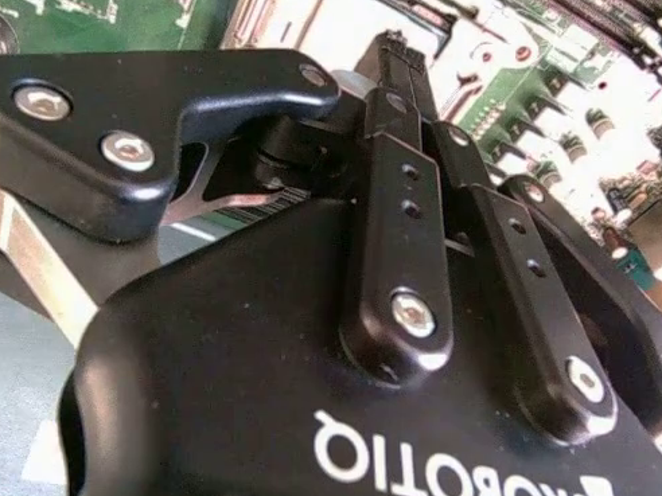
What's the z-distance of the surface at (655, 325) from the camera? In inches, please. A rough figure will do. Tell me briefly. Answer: Measured from the camera, the surface at (655, 325) is 4 in away.
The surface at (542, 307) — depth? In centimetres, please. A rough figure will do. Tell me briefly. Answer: The range from the camera to the surface at (542, 307) is 8 cm.
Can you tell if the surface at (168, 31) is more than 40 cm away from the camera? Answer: nope
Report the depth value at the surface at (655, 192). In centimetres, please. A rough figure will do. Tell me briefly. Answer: The surface at (655, 192) appears at a camera distance of 21 cm.
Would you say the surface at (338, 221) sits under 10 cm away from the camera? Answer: yep
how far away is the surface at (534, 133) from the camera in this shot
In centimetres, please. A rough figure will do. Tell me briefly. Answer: Looking through the camera, the surface at (534, 133) is about 19 cm away.
